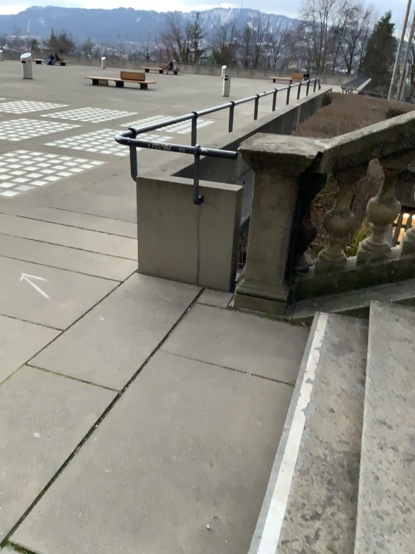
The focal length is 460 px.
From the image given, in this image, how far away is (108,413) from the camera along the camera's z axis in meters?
2.26

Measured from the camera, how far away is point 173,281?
11.8ft

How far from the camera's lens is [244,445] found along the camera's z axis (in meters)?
2.12

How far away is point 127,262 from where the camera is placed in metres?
3.84

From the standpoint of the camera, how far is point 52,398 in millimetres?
2320

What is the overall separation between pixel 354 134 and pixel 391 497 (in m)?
2.00

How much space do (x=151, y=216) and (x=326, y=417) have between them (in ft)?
6.48

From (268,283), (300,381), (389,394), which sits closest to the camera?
(389,394)

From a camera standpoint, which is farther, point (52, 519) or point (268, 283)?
point (268, 283)

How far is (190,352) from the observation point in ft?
9.12

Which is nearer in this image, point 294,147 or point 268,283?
point 294,147

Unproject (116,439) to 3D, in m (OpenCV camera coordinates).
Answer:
(-0.41, 0.77, 2.12)

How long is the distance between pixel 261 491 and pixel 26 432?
1088mm

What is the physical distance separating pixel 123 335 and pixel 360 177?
1.80m

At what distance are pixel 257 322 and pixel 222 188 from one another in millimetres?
946

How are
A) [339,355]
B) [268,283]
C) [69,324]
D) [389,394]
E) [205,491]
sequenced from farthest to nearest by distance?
1. [268,283]
2. [69,324]
3. [339,355]
4. [389,394]
5. [205,491]

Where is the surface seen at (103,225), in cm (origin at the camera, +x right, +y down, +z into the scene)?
(-102, -45, 456)

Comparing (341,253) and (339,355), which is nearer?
(339,355)

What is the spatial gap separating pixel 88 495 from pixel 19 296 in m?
1.76

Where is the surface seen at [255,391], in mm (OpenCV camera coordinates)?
(260, 649, 2482)

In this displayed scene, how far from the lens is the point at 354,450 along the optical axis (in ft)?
6.43

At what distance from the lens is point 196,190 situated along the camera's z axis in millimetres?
3234

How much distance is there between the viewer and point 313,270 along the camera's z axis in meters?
3.26
